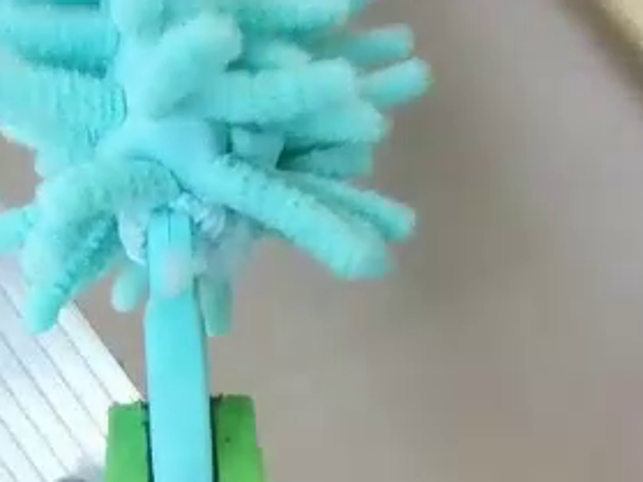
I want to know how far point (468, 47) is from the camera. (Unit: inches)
Approximately 20.5 inches.
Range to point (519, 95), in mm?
Approximately 519 millimeters.
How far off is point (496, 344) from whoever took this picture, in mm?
Approximately 541 millimeters.
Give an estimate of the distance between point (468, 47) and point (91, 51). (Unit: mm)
Approximately 436 millimeters.
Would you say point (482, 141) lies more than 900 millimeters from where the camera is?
No.
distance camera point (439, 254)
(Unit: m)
Approximately 0.540 meters.
